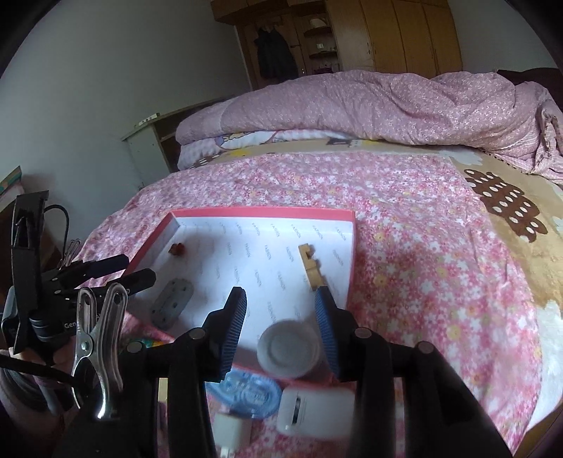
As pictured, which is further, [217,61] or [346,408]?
[217,61]

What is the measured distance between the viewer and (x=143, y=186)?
1.435 m

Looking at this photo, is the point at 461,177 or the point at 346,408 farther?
the point at 461,177

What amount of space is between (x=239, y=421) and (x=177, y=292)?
16.0 cm

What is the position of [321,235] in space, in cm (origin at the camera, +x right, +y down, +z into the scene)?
(4.5, -0.2, 24.4)

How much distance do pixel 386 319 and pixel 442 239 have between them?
110mm

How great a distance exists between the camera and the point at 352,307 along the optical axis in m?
0.180

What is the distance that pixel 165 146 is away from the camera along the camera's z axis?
123.3 centimetres

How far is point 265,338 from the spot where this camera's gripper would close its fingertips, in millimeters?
35

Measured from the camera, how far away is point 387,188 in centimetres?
32.0

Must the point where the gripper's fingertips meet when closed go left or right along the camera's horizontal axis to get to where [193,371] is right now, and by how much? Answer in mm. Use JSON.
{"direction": "left", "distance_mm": 30}

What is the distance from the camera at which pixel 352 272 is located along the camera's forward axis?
0.587ft

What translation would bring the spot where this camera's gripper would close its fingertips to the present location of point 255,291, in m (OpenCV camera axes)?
(-0.028, 0.019, 0.086)

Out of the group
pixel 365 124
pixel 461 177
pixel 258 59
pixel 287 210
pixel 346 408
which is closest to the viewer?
pixel 346 408

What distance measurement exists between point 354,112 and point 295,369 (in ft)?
2.174

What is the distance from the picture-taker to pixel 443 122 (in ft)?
1.221

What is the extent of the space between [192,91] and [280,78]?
4.961ft

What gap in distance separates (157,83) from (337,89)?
1739 mm

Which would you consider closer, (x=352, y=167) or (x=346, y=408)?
(x=346, y=408)

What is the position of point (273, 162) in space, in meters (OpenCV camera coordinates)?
(-0.018, -0.169, 0.476)

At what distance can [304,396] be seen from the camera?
12.2cm

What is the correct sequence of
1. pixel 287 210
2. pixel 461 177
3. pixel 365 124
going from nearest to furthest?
pixel 287 210 → pixel 461 177 → pixel 365 124

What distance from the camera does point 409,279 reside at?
172mm

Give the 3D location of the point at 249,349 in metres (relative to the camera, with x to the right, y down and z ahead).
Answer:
(-0.028, 0.100, 0.173)

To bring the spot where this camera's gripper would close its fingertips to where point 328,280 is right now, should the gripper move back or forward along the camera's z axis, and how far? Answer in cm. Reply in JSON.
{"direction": "forward", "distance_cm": 7.4}

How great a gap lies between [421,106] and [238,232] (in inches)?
22.48

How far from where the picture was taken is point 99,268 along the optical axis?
0.579ft
